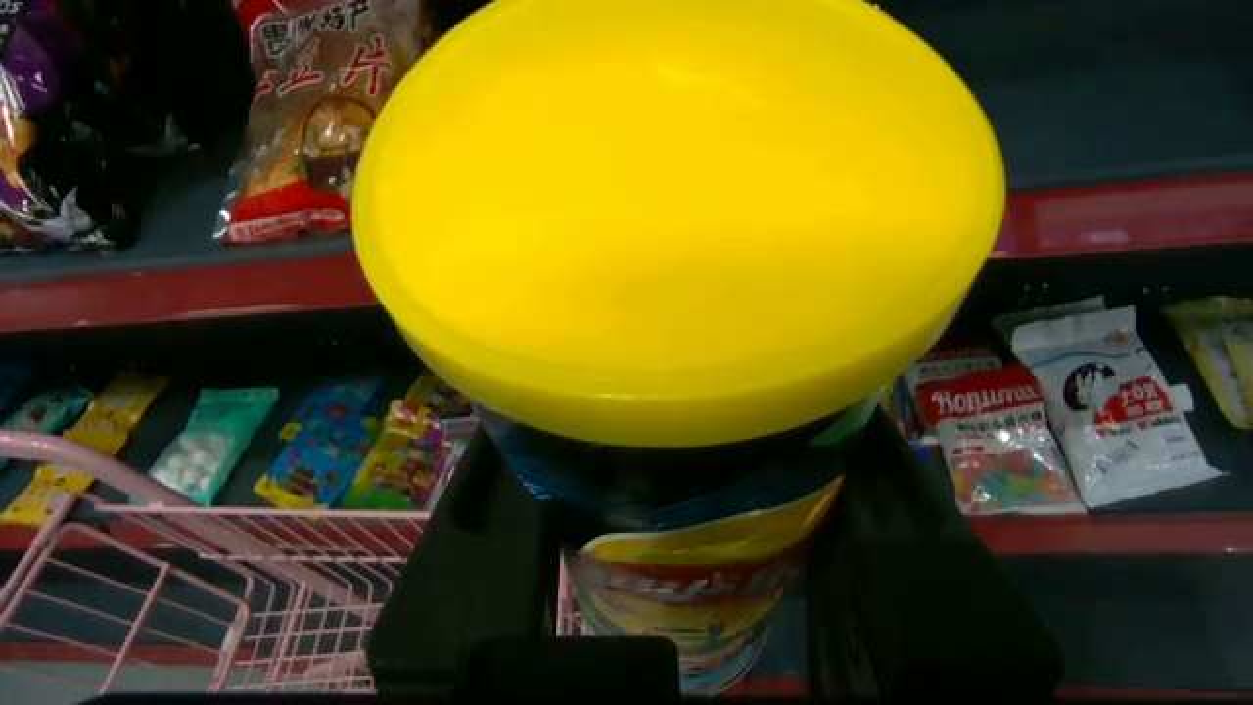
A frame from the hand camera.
I'm about to grab the white pack at (1116,410). How wide is it, in millimetres? About 129mm
Measure the white pack at (1116,410) for me, longest side. Answer in millimetres. About 209mm
What depth would a depth sensor at the camera report for the white pack at (1116,410), in millimetres? About 682mm
